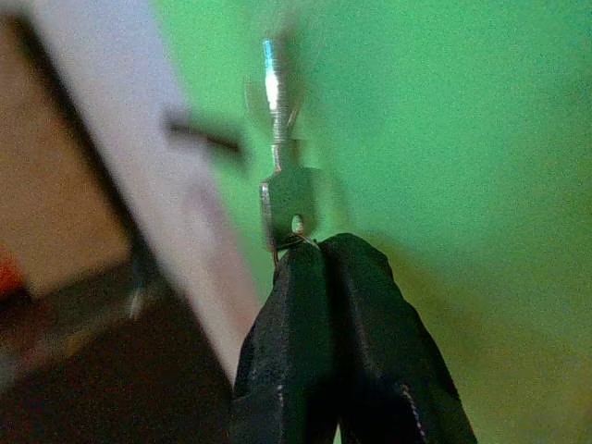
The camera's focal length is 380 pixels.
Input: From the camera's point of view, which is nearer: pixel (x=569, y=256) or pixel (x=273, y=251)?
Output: pixel (x=569, y=256)
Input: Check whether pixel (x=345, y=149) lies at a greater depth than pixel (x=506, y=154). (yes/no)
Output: yes
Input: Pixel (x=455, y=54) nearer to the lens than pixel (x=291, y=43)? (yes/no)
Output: yes
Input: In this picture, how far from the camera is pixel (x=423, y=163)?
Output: 8.0 centimetres
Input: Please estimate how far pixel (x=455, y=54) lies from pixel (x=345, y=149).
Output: 3.7 centimetres
